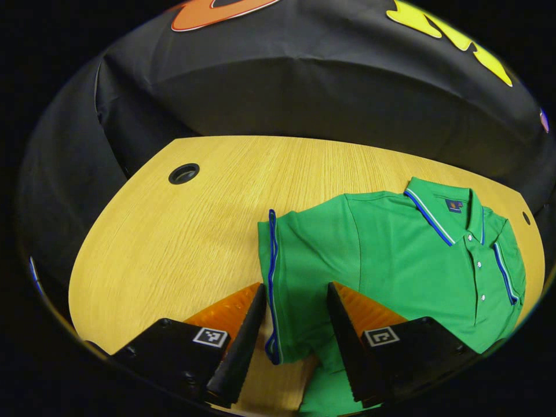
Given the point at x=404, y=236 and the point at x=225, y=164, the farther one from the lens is the point at x=225, y=164.
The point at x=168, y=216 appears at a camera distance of 7.7in.
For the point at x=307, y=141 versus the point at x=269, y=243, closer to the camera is the point at x=269, y=243.
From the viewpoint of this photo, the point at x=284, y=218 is 7.3in away.
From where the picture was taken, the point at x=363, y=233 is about 6.5in away.
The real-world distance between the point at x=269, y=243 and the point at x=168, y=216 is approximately 5.1in.
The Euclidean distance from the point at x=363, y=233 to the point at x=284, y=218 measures 3.2in.
